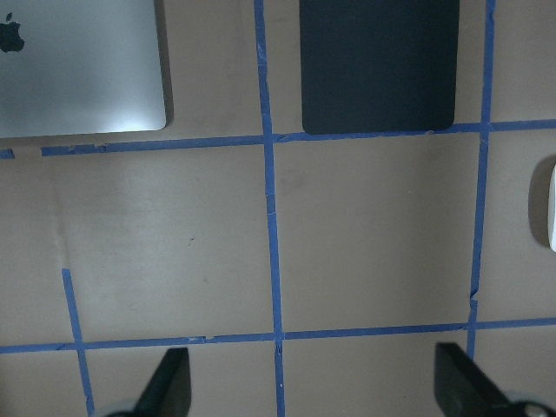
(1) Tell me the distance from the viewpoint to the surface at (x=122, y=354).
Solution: 50.1 cm
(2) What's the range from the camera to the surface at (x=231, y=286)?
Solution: 48.1 cm
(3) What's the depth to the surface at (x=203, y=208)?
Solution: 46.0 cm
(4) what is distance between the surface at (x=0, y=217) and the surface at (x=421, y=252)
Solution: 48.9 cm
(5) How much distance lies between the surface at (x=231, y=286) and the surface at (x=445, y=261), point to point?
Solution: 25.4 cm
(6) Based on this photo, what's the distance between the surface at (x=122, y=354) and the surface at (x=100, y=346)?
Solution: 2.9 cm
